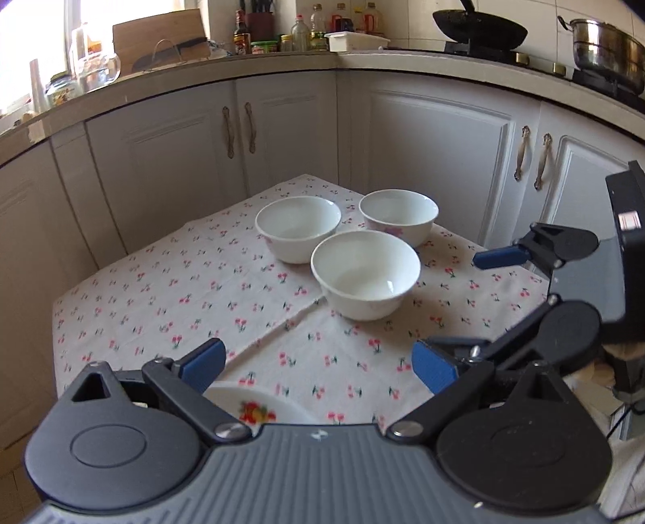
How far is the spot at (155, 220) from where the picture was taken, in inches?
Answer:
about 26.1 inches
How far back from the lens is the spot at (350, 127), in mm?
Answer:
about 921 millimetres
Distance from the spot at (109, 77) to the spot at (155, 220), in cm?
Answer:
about 38.5 centimetres
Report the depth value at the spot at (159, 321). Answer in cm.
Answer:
about 31.6 centimetres
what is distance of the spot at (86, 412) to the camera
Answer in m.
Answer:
about 0.052 metres
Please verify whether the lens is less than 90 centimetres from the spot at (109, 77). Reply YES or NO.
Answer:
YES
